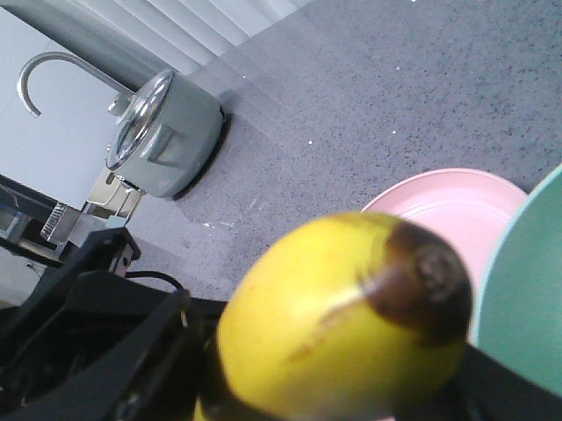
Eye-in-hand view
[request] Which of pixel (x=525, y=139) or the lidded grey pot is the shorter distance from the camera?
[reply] pixel (x=525, y=139)
